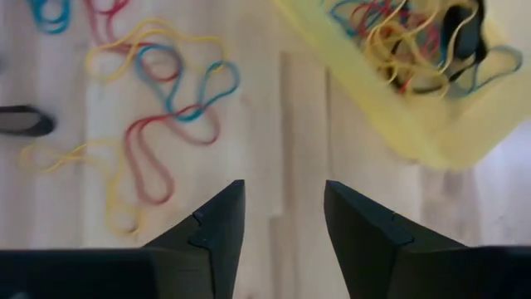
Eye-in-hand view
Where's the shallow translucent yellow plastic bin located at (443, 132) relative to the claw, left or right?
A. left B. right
B.
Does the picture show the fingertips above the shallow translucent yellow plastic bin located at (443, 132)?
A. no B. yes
A.
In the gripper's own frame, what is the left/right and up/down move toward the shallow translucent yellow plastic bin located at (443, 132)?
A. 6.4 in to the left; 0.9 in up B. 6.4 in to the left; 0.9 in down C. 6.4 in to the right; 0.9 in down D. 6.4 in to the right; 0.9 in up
C.
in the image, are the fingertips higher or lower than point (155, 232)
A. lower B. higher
B.
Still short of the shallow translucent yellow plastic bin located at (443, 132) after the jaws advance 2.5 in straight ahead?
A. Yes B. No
A.
